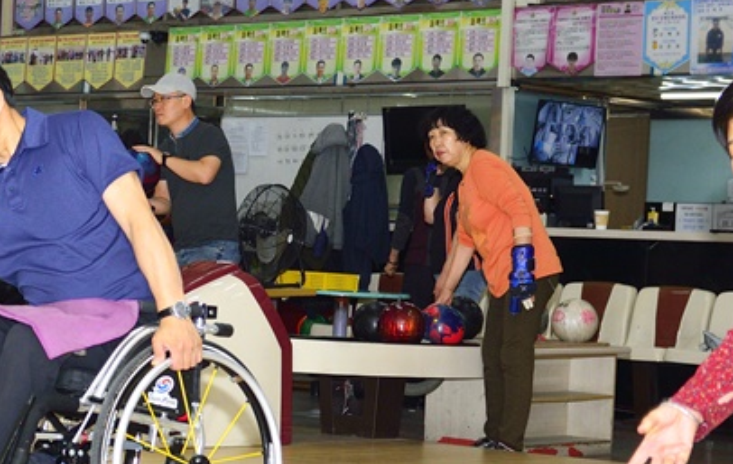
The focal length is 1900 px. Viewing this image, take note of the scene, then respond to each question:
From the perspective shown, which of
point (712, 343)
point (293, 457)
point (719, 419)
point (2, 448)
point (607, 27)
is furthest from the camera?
point (607, 27)

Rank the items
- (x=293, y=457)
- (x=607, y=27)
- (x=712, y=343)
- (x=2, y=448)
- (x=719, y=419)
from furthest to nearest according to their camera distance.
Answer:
(x=607, y=27)
(x=712, y=343)
(x=293, y=457)
(x=2, y=448)
(x=719, y=419)

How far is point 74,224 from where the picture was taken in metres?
3.83

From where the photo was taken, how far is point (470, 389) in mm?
8209

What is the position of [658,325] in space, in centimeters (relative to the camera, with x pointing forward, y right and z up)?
(1037, 157, -51)

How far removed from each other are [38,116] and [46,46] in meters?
10.2

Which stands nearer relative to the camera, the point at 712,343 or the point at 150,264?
the point at 150,264

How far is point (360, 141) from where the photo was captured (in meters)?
12.2

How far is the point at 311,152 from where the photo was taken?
12150mm

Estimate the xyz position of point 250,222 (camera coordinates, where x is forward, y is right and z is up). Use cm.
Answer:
(1008, -62, 5)

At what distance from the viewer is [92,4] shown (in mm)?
13512

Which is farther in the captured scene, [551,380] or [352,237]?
[352,237]

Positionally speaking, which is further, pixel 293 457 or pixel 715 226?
pixel 715 226

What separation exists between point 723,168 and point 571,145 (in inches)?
84.1

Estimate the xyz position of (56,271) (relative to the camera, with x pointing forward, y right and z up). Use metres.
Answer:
(3.84, -0.63, -0.08)

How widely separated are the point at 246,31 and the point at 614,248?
3062 millimetres

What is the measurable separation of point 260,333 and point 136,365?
3.52 metres

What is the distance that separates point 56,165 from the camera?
3807mm

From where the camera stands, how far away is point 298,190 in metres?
11.9

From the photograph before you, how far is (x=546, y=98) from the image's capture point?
11.5 meters

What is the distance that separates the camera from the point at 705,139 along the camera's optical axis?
1335cm

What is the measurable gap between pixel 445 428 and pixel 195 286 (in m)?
1.89

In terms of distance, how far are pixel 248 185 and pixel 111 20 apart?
1737mm
